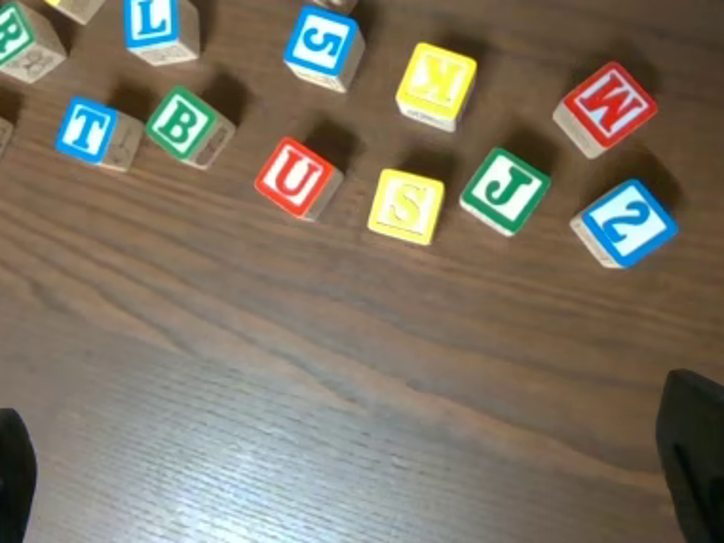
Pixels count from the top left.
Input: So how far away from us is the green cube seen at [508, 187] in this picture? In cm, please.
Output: Roughly 27.8 cm.
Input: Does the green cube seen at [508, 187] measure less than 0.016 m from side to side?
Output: No.
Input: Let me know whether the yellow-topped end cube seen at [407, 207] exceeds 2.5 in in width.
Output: No.
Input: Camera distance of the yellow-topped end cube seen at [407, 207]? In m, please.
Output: Roughly 0.287 m.
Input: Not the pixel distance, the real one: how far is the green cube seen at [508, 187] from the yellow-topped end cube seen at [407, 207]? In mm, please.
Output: Roughly 46 mm.
